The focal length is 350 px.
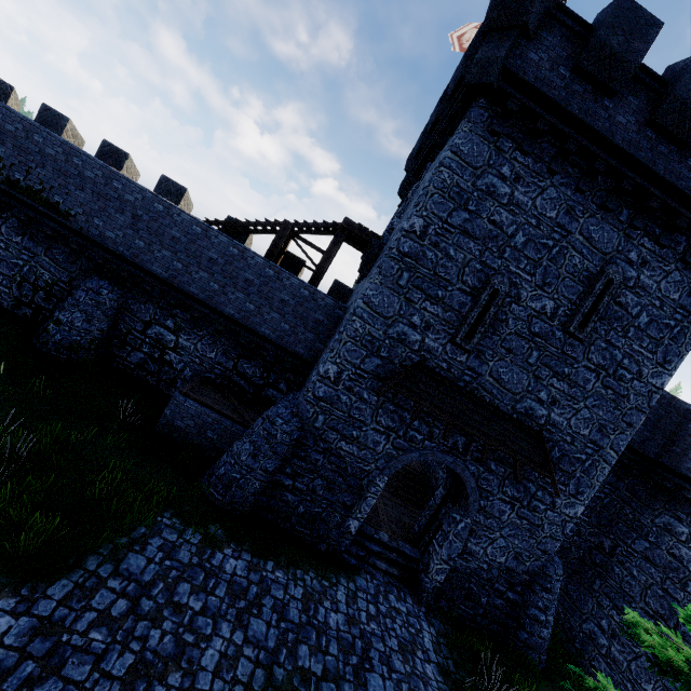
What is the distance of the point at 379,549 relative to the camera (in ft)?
37.4

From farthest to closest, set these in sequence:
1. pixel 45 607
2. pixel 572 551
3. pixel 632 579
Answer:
pixel 572 551
pixel 632 579
pixel 45 607

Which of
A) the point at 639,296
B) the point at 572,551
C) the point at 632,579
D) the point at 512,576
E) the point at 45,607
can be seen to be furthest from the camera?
the point at 572,551

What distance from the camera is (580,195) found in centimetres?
1012

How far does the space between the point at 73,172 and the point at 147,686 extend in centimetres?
1487

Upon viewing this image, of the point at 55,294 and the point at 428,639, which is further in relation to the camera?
the point at 55,294

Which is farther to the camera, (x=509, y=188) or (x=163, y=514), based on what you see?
(x=509, y=188)

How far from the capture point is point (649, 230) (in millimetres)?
10336

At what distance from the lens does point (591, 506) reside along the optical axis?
14492 millimetres

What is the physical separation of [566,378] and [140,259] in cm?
1511

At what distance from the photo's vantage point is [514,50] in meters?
9.14

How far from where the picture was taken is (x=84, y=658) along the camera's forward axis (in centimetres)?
511

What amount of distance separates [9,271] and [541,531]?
830 inches

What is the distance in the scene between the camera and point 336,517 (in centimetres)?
1063

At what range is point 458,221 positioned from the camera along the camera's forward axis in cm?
1005

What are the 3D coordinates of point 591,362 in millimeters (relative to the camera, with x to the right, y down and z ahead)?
(7615, 519, 10711)

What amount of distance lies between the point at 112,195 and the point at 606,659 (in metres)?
24.2

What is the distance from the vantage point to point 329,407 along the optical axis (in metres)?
10.5

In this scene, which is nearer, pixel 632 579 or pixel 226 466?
pixel 226 466

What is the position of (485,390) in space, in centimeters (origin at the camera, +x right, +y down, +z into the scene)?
(431, 138, 1065)

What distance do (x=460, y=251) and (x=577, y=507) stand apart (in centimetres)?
914

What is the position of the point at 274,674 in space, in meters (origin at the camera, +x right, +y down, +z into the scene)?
(-1.32, 6.13, 6.44)

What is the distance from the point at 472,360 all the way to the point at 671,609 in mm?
10896
